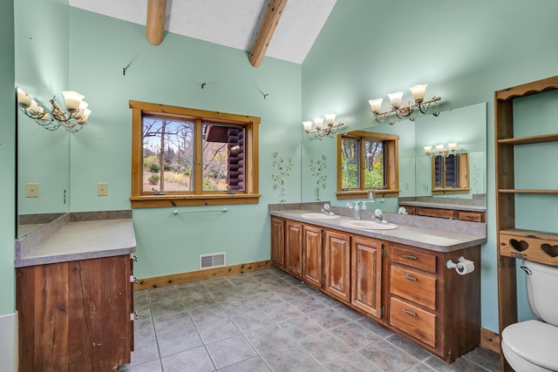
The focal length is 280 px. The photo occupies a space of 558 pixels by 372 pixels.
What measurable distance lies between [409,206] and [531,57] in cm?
137

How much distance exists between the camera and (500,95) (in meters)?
1.78

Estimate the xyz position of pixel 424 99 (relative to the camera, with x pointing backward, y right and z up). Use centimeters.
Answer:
(-245, 128, 76)

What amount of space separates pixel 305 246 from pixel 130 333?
1910mm

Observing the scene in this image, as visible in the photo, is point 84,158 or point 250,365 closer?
point 250,365

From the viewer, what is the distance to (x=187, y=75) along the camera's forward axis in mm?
3371

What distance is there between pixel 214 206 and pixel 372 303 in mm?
2136

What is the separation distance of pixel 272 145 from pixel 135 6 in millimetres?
2170

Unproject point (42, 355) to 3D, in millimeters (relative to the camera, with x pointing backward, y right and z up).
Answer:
(-1479, -1262, -902)

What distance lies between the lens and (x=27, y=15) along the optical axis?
1688mm

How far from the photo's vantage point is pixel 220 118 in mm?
3543

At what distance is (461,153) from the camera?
220cm

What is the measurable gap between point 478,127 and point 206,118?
112 inches

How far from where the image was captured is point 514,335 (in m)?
1.46

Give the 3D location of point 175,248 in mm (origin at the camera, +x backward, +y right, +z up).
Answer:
(-3316, -1235, -751)

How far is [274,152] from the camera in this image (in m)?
3.90

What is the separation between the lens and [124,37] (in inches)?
120

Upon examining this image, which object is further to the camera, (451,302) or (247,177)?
(247,177)

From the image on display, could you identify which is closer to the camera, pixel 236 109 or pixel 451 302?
pixel 451 302

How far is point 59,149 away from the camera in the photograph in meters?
2.43

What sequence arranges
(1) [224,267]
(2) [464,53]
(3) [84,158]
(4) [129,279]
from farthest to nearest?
(1) [224,267]
(3) [84,158]
(2) [464,53]
(4) [129,279]

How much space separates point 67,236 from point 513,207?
319 cm

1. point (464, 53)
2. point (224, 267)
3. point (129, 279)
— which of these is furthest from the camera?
point (224, 267)
